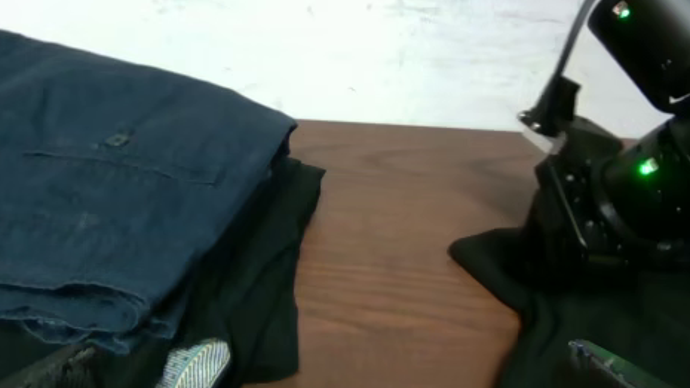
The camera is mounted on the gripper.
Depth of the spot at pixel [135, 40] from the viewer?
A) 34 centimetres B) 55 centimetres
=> B)
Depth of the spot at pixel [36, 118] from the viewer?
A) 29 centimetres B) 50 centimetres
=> A)
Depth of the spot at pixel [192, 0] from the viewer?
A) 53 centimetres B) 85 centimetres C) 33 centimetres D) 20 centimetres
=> A)
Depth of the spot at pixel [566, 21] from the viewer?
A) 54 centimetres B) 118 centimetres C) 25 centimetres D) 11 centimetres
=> A)
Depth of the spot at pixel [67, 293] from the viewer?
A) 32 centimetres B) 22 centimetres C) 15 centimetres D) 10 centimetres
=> B)
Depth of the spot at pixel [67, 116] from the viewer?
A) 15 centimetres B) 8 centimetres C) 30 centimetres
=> C)
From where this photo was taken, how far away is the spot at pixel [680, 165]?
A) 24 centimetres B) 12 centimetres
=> A)
